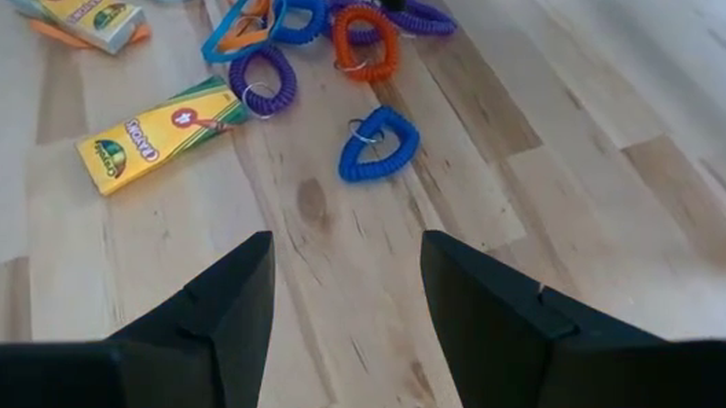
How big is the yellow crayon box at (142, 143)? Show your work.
Real size ≈ 9.6 cm
Opposite edges: (88, 171), (236, 97)
Apparent size = √((236 - 88)² + (171 - 97)²) = 165 px
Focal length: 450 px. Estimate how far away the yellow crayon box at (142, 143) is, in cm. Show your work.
Depth = focal length × real size / apparent size = 450 × 9.6 / 165 = 26.2 cm
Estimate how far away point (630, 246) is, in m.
0.250
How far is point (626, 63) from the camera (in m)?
0.319
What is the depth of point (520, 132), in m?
0.286
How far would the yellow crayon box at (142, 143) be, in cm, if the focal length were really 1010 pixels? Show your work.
Depth = focal length × real size / apparent size = 1010 × 9.6 / 165 = 58.8 cm
